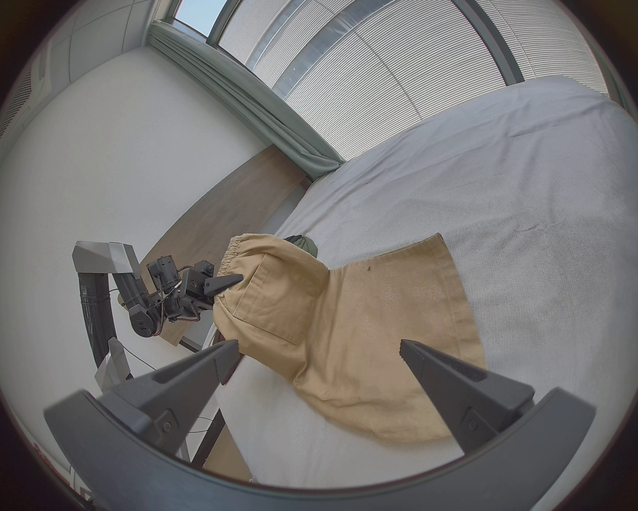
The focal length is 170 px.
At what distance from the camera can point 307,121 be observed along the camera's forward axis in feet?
3.473

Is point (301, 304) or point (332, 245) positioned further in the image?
point (332, 245)

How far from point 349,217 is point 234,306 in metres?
0.400

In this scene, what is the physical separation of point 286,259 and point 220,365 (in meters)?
0.232

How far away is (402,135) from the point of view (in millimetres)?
747

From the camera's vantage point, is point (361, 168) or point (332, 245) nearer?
point (332, 245)

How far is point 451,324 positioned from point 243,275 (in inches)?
11.47

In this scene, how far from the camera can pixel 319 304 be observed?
0.325 metres

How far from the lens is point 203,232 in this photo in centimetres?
84.5

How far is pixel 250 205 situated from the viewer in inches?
41.16

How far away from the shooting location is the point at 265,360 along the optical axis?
228 mm

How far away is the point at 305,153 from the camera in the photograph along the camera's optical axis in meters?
1.148

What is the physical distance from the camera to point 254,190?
107.9 cm

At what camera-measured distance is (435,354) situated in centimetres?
6.3

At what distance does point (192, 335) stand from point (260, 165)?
3.837 feet

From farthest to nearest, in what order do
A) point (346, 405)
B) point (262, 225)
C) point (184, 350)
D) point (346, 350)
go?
point (262, 225)
point (184, 350)
point (346, 350)
point (346, 405)

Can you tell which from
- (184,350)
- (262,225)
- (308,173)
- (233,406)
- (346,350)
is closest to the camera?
(346,350)

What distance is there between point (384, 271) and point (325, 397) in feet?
0.706

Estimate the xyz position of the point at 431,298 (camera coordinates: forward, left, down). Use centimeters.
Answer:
(19.6, -14.7, 5.5)

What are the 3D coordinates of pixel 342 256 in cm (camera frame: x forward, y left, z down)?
(40.4, -5.7, 0.0)

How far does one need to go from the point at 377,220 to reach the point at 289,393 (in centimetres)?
39.9

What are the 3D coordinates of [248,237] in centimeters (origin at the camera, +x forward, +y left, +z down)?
(29.3, 12.4, -3.4)

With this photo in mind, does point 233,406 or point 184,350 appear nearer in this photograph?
point 233,406
